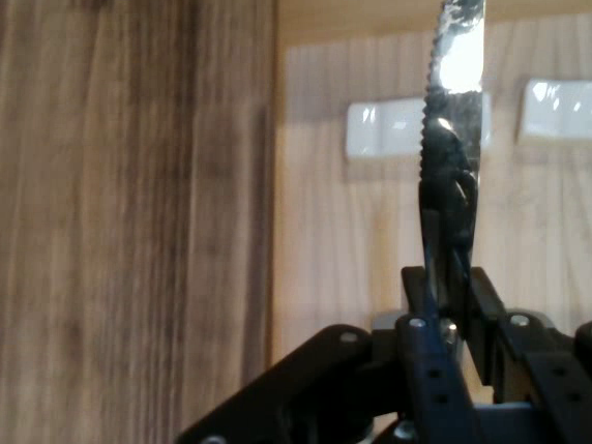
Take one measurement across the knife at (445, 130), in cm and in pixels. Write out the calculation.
True size ≈ 1.5 cm
Edge pixels: (424, 129), (481, 132)
Apparent size = √((481 - 424)² + (132 - 129)²) = 57 px
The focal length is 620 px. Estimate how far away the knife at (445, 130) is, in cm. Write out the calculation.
Depth = focal length × true size / apparent size = 620 × 1.5 / 57 = 16.3 cm
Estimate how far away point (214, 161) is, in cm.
38.8
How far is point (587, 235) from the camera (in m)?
0.434
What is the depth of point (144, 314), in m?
0.380
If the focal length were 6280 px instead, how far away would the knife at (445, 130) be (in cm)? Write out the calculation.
Depth = focal length × true size / apparent size = 6280 × 1.5 / 57 = 165.3 cm
